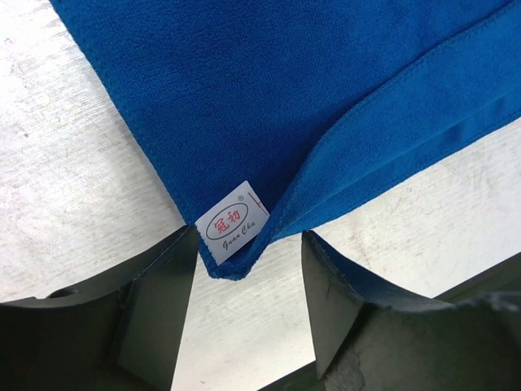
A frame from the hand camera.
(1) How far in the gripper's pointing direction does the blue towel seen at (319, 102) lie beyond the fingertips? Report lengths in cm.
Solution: Approx. 5.3 cm.
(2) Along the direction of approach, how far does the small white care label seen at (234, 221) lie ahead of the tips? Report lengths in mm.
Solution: Close to 10 mm.
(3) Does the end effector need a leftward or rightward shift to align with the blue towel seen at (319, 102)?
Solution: I'm going with right.
